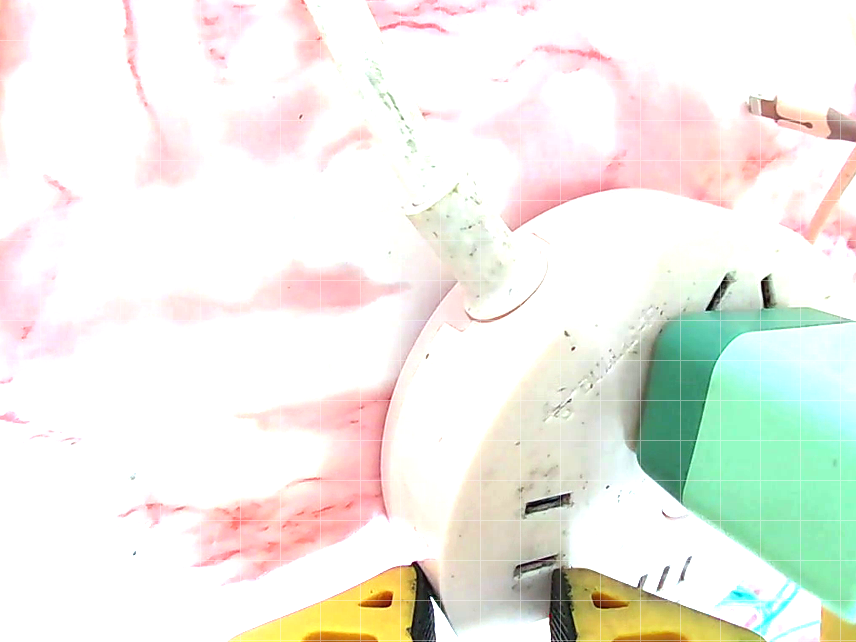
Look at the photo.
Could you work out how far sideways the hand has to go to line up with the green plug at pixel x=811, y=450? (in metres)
right 0.04

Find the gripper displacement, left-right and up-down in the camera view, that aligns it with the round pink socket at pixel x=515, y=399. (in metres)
right 0.01 / up 0.04

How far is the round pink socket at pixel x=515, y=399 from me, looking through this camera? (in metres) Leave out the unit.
0.07

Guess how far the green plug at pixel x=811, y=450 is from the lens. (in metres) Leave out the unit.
0.06

